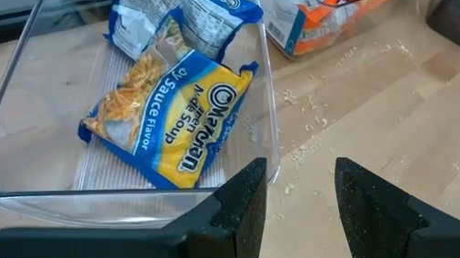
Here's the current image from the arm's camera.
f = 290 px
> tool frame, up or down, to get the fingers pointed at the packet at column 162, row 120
Down.
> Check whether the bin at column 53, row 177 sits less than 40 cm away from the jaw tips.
Yep.
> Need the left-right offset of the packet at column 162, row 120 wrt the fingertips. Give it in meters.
Left 0.103 m.
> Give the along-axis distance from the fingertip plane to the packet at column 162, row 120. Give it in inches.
5.2 in.
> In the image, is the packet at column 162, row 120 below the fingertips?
Nope.
